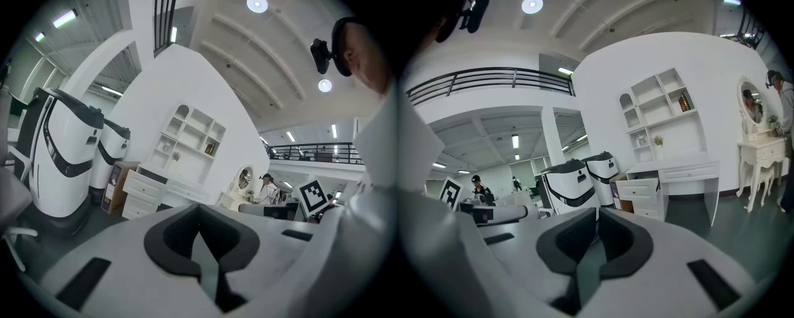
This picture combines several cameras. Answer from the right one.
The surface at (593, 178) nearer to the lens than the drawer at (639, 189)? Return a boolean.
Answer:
False
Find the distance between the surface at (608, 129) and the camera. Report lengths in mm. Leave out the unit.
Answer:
1860
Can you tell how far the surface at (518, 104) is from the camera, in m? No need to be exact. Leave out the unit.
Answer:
1.29
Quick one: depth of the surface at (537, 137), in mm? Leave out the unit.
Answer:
3390
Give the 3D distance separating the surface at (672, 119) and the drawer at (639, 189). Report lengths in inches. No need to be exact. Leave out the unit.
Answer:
41
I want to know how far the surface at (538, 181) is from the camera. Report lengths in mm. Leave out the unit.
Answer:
1106
